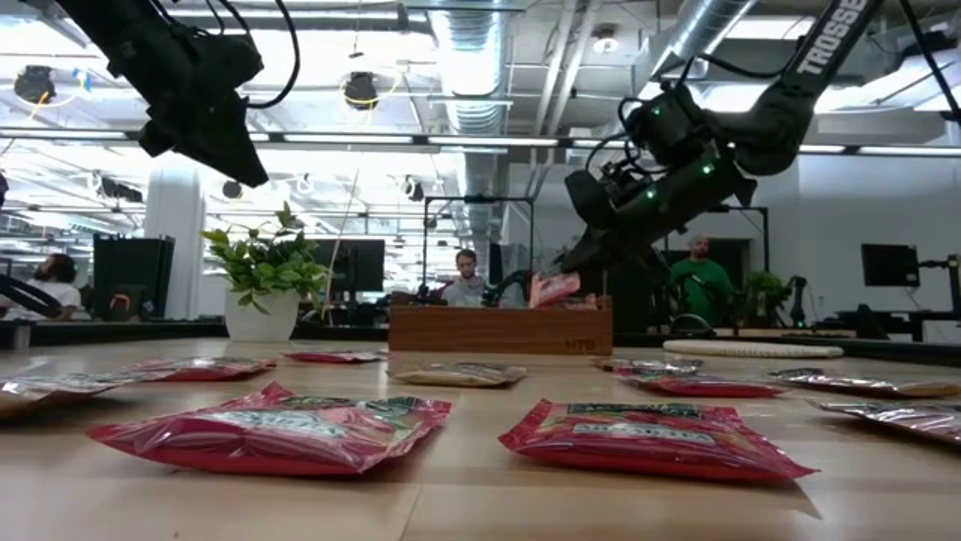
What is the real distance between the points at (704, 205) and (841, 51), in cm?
17.5
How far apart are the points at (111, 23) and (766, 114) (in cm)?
56.4
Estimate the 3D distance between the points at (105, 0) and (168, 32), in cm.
4.4
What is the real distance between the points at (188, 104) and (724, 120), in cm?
47.1
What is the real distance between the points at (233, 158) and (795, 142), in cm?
51.3
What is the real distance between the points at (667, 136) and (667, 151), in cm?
1.5
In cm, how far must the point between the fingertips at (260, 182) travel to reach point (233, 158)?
3.9
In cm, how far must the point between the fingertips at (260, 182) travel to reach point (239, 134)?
4.9
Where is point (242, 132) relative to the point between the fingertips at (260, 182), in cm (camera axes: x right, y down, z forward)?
-0.3, -4.0, -3.0
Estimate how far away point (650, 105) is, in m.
0.521
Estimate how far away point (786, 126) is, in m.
0.448
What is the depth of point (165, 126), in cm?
44.5
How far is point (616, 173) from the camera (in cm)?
55.0
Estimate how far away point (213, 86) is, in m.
0.368
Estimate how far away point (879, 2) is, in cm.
44.6
